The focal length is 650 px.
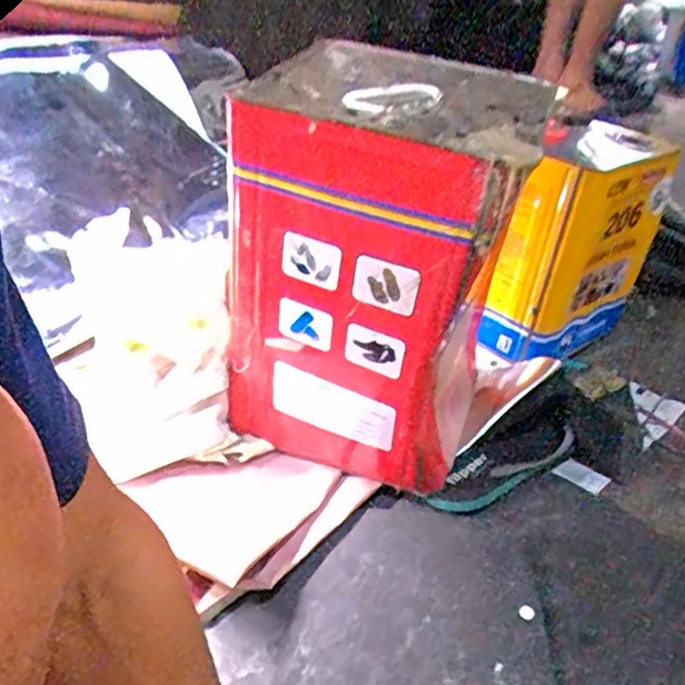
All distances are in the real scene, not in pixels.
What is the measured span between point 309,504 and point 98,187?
1.603ft

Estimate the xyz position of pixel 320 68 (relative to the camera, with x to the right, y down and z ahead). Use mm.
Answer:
(-21, -263, 627)

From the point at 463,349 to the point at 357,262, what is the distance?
0.293m

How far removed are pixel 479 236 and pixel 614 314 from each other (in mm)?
426

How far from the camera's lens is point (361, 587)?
593 mm

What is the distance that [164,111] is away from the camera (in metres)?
0.955

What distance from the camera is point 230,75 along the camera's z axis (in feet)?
3.748

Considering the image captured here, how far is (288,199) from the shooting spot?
0.501 metres

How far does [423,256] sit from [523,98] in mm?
216

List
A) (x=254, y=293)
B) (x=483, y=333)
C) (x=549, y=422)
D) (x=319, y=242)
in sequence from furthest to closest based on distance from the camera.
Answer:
(x=483, y=333) > (x=549, y=422) > (x=254, y=293) > (x=319, y=242)

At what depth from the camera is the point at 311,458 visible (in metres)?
0.676

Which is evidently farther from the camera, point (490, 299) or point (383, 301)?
point (490, 299)

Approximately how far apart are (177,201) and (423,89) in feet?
1.352

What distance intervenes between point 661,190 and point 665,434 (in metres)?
0.292

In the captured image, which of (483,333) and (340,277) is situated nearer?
(340,277)

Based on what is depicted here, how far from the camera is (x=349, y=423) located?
0.608 metres

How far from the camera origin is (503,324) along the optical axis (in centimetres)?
81.5

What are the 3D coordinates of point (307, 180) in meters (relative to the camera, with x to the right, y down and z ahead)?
(-0.026, -0.121, 0.487)

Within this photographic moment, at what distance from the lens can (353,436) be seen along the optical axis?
2.026 feet

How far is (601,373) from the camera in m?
0.842

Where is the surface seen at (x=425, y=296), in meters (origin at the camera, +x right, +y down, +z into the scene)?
(0.064, -0.036, 0.504)

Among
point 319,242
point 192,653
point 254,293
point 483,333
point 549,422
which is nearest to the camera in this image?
point 192,653

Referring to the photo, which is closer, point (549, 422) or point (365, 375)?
point (365, 375)
